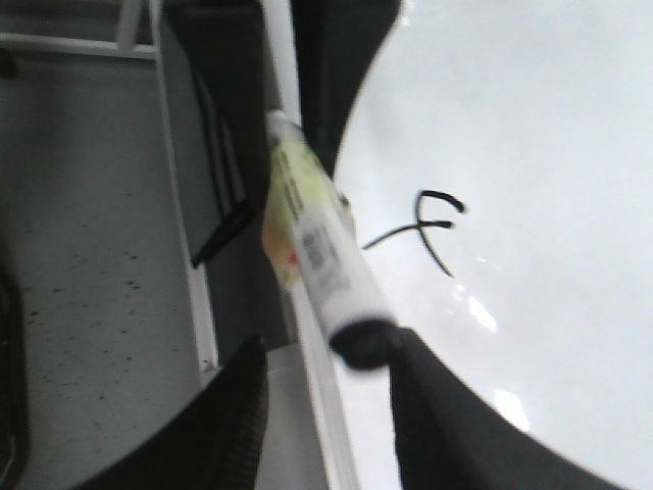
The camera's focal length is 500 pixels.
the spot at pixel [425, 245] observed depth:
0.296 m.
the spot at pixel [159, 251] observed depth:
1.112 m.
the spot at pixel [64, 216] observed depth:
1.048 m.
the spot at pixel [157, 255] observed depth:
1.107 m.
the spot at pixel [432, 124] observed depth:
0.303 m.
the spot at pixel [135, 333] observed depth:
1.037 m.
